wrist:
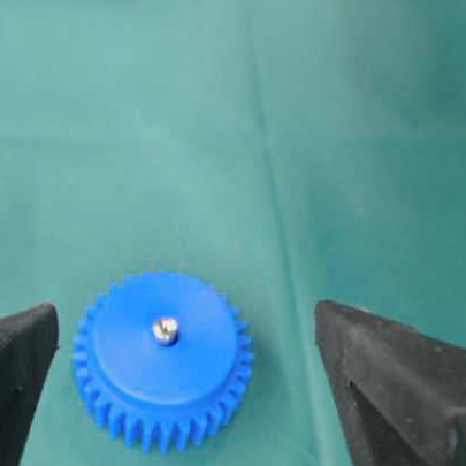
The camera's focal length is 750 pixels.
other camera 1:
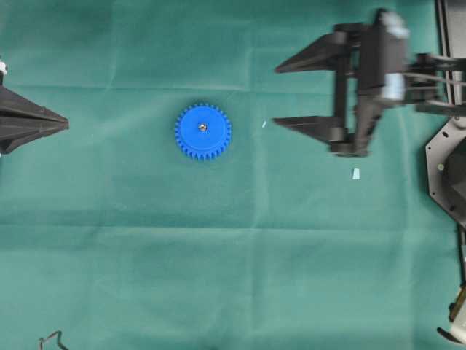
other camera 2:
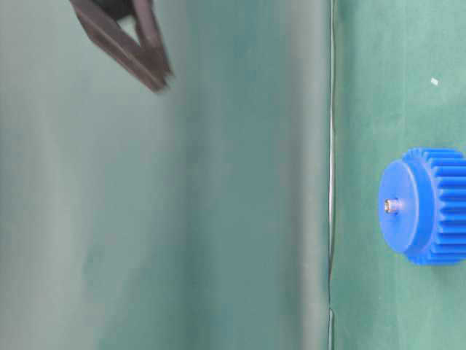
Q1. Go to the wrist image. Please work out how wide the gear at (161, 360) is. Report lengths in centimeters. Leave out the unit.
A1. 9.1

